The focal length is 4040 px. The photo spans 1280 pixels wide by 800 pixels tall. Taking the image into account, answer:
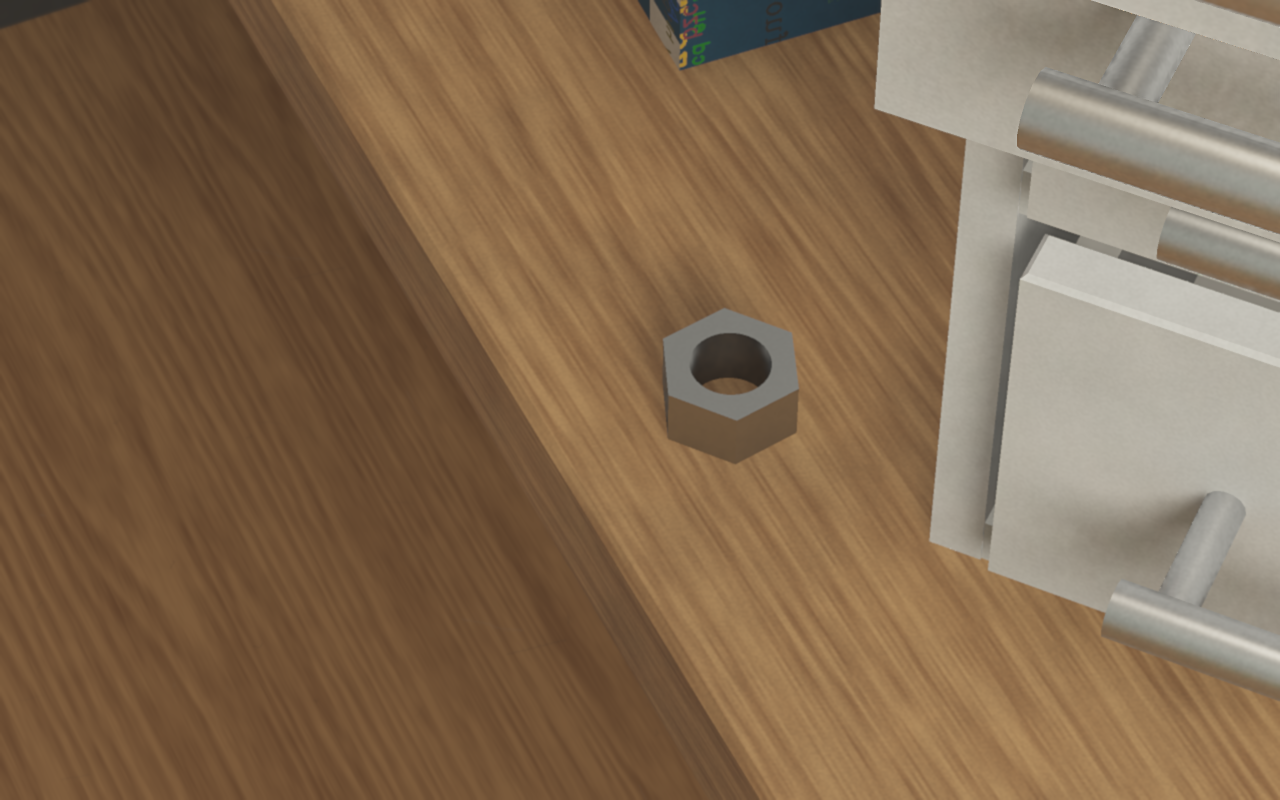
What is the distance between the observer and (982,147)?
0.701 metres

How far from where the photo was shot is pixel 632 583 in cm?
77.9

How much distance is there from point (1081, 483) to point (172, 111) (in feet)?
3.448

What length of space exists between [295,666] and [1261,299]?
78.7 centimetres

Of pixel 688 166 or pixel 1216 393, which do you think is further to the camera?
pixel 688 166

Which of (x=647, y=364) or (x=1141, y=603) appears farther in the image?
(x=647, y=364)

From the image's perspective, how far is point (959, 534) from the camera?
779 mm

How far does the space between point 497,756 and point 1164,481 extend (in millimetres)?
814

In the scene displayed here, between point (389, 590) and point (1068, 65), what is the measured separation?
3.401ft

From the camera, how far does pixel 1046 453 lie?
73.2 centimetres

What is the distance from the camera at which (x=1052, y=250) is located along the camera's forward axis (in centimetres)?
70.6

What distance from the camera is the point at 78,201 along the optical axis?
1702 millimetres

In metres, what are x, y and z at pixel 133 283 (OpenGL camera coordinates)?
(-0.209, 0.048, -1.671)

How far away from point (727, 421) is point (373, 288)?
892mm

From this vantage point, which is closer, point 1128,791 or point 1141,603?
point 1141,603

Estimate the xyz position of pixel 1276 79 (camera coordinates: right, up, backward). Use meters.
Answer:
(0.084, 0.042, -0.533)

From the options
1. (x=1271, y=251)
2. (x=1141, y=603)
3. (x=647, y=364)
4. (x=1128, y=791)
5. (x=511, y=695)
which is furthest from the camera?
(x=511, y=695)

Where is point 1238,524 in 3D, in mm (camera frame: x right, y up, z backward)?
(106, -22, -717)

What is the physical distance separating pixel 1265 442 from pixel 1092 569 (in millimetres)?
57

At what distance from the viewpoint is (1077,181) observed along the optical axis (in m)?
0.679

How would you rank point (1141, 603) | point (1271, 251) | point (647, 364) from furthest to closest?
1. point (647, 364)
2. point (1141, 603)
3. point (1271, 251)

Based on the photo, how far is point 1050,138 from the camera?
0.508 m

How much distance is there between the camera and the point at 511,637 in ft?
5.090
